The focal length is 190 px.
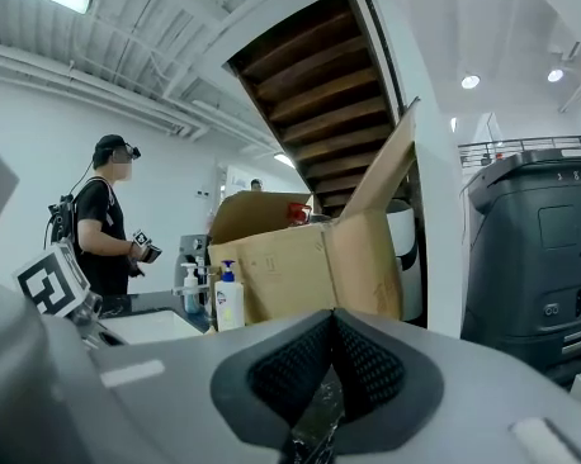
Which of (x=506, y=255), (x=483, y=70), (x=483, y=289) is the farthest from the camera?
(x=483, y=70)

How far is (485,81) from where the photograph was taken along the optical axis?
2118 mm

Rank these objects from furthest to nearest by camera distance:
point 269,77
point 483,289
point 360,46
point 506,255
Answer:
point 269,77, point 360,46, point 483,289, point 506,255

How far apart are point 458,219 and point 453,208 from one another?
34 mm

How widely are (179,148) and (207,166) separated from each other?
0.468 meters

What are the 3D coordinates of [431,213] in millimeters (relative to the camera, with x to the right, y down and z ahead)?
(379, -47, 427)

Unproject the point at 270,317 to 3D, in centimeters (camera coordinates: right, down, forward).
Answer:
(-5.6, 22.0, 48.7)

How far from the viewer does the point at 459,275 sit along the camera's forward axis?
37.4 cm

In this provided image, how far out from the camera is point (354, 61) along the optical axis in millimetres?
1156

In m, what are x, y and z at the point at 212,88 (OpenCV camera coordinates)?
(-0.979, -1.613, 1.890)

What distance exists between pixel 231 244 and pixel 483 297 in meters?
0.862

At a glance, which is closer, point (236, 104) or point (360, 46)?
point (360, 46)

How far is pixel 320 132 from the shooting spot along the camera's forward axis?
1821 millimetres

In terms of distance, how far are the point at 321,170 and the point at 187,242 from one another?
5.348 ft

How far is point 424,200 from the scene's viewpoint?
44.1 cm

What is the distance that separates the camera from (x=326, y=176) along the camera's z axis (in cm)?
229.4

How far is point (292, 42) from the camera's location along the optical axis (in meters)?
1.161

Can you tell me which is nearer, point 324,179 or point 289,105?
point 289,105

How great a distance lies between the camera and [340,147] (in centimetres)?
183.1

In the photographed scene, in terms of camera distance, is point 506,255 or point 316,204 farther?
point 316,204

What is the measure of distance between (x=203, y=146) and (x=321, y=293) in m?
3.015

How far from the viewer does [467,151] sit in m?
3.631

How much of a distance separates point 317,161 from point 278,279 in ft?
6.748
